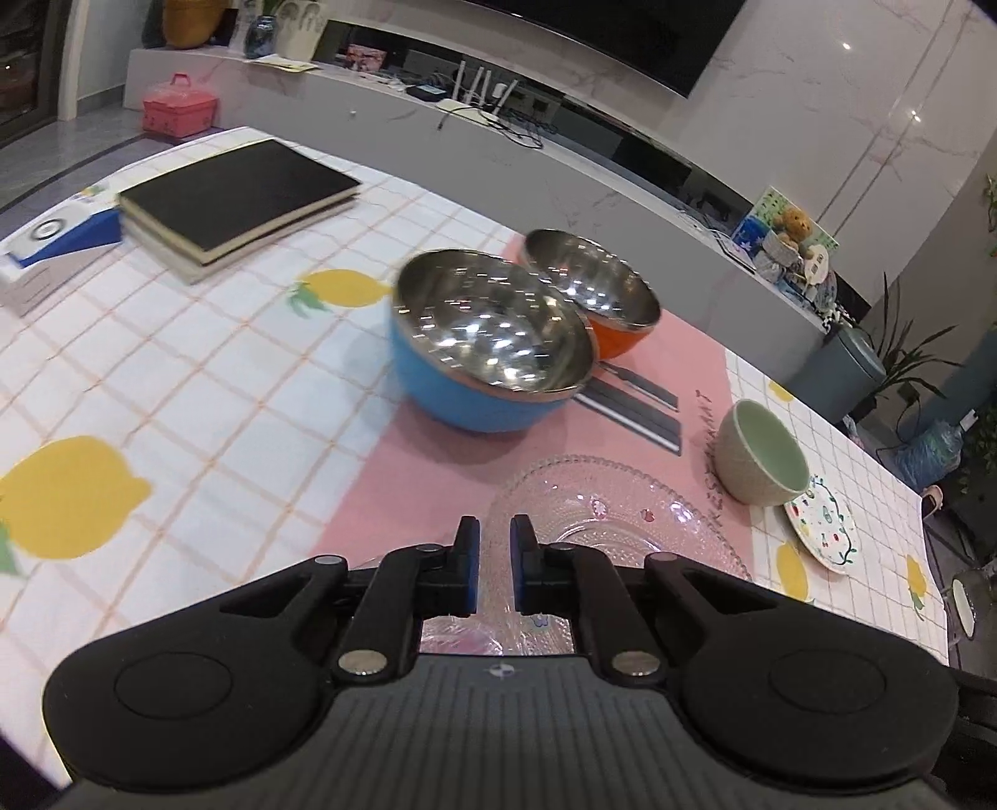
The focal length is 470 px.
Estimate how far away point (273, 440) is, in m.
0.247
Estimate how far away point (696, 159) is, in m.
1.346
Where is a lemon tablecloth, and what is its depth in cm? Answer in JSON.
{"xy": [187, 387], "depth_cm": 24.2}
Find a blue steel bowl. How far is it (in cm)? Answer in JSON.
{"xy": [493, 349], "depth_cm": 31.0}
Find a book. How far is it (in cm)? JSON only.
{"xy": [237, 200], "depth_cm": 34.3}
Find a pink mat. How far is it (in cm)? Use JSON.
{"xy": [424, 486], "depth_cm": 27.0}
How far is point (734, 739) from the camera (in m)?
0.040
